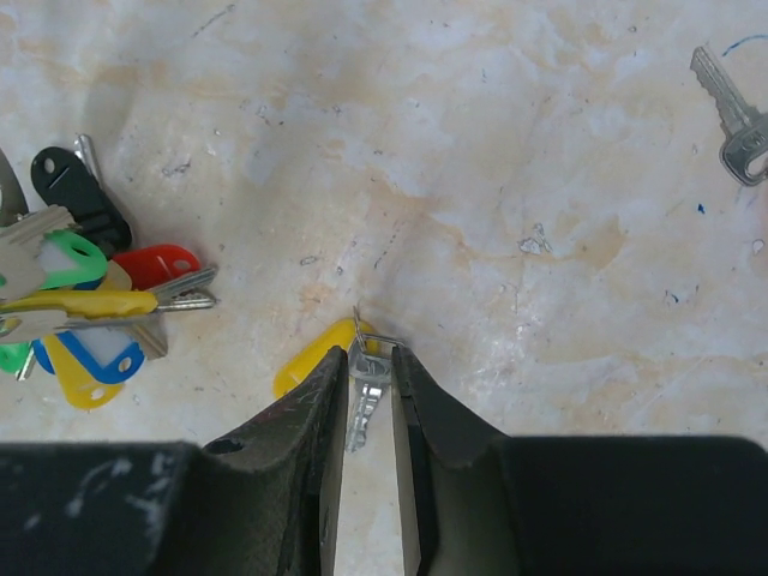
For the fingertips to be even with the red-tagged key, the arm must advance 40mm.
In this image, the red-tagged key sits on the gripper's left.
